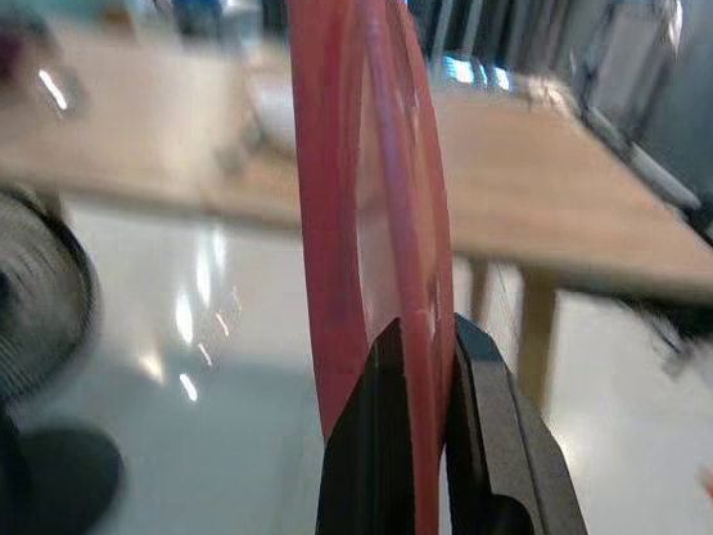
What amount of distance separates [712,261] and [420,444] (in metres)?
0.517

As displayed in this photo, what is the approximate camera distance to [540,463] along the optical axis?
0.222 feet

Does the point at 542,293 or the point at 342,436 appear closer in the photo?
the point at 342,436

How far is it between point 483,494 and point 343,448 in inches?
0.73

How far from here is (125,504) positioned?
907 millimetres

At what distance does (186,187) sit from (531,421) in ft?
1.403

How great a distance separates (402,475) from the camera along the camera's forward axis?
67 millimetres

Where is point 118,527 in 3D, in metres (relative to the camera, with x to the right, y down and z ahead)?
(-0.393, 0.431, 0.873)

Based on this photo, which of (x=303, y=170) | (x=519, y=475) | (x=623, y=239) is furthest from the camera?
(x=623, y=239)

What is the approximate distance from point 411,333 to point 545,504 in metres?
0.028

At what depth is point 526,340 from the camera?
60.1 centimetres

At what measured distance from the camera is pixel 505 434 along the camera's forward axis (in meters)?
0.071

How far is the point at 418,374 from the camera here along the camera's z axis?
7.5 centimetres

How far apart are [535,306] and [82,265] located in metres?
0.584

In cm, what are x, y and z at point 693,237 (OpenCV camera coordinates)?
(33.9, -3.0, 51.9)

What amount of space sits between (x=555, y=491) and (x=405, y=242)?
0.039 meters

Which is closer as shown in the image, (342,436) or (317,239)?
(342,436)

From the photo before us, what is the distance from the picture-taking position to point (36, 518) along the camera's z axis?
85.2 cm

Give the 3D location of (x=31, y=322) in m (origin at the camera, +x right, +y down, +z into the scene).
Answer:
(-0.429, 0.072, 0.697)

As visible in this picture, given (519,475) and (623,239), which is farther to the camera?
(623,239)

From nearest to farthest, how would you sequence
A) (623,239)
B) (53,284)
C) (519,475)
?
(519,475)
(623,239)
(53,284)

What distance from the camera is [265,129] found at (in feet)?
1.867

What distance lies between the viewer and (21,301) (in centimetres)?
68.9
